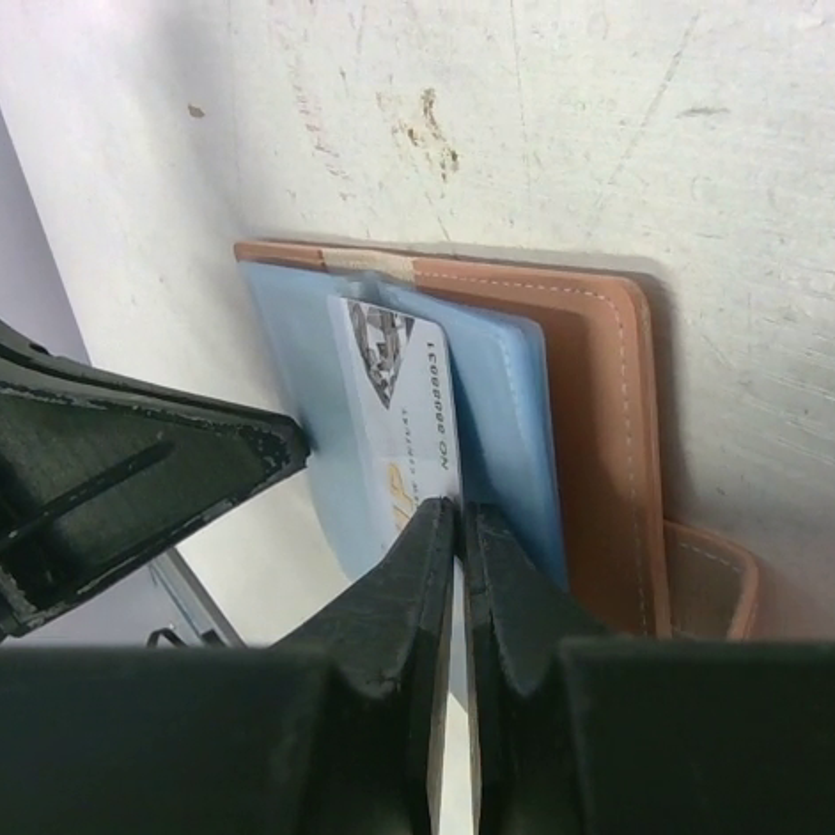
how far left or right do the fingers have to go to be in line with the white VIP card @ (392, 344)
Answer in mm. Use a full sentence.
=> The horizontal offset in the image from the tool tip to the white VIP card @ (392, 344) is 13 mm to the left.
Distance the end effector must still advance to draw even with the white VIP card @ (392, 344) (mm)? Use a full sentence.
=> Along the tool axis, the white VIP card @ (392, 344) sits beyond the tool tip by 30 mm.
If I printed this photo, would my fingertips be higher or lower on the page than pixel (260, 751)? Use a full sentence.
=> The fingertips are higher in the photo.
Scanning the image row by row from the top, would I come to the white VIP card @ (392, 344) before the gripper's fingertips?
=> Yes.
